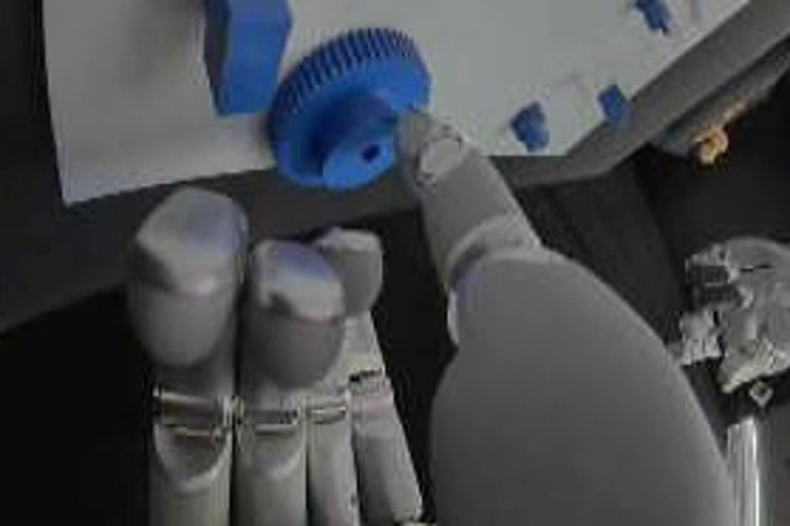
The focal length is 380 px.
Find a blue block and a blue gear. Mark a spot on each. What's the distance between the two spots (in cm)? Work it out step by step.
Blue block: pixel (250, 21), depth ≈ 5.4 cm
Blue gear: pixel (335, 114), depth ≈ 11.1 cm
Difference in the image plane ≈ 1.0 cm
Depth difference = 11.1 - 5.4 = 5.7 cm
Distance = √(difference in the image plane² + depth difference²) = √(1.0² + 5.7²) = 5.8 cm
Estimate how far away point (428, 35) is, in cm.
12.2
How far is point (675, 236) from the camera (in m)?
2.41
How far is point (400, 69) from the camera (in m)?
0.11
